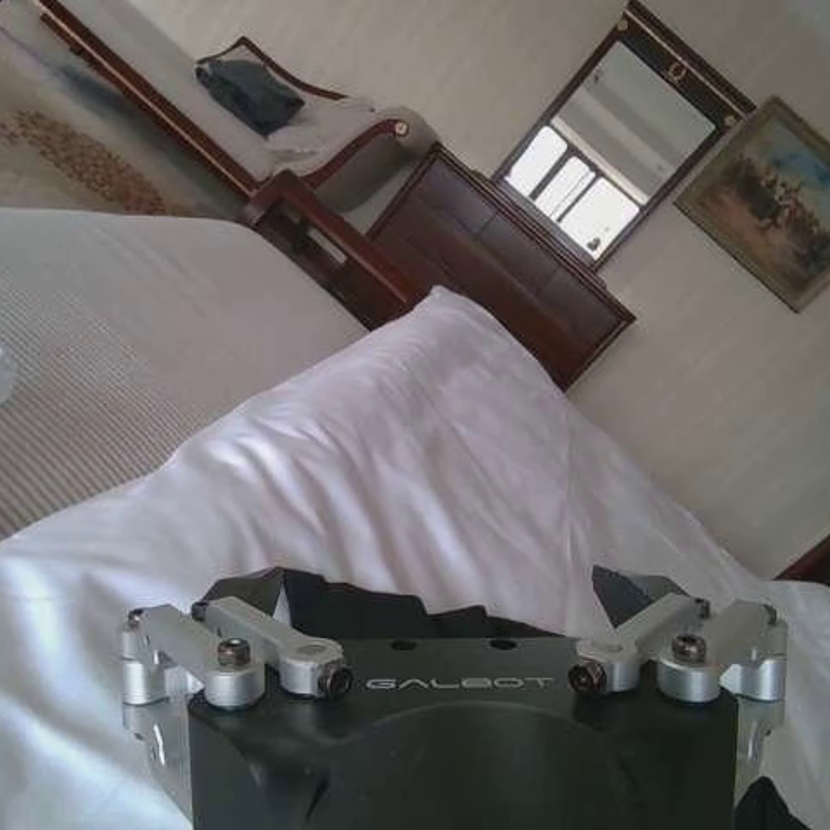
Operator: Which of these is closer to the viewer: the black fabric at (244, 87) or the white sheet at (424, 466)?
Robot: the white sheet
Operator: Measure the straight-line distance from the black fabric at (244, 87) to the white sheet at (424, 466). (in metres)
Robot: 2.811 m
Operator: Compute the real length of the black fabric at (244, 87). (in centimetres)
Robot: 41.7 cm
